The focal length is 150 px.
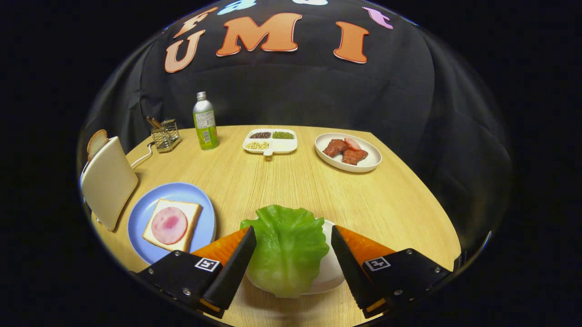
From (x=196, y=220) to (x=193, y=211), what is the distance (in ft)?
0.057

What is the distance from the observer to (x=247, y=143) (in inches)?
16.75

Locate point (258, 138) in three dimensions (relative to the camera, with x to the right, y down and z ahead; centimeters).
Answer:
(-11.6, -11.6, 46.3)

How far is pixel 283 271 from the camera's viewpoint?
11.1cm

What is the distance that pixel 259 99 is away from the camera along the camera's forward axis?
22.73 inches

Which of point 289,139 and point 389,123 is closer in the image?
point 289,139

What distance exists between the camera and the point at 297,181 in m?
0.319

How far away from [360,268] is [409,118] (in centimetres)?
83.3

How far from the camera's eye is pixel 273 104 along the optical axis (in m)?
0.596

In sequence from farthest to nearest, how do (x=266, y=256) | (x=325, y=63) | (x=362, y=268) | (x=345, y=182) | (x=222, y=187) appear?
(x=325, y=63), (x=345, y=182), (x=222, y=187), (x=266, y=256), (x=362, y=268)

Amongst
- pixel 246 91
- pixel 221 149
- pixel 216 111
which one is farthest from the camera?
pixel 216 111

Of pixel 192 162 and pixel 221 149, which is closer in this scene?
pixel 192 162

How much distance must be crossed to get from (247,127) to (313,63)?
0.429 m

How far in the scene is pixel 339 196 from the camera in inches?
11.34

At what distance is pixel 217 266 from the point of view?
62mm

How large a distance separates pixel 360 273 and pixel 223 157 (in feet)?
1.349

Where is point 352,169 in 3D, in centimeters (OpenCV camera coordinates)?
(14.2, -0.1, 34.7)

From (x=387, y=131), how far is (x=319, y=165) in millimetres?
536

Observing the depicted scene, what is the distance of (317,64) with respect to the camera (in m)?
0.466

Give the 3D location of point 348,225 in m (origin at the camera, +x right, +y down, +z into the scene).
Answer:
(0.094, 0.109, 0.228)

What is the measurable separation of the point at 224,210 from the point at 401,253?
0.847ft

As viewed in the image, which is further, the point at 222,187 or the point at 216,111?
the point at 216,111

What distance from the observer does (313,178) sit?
33.3 cm
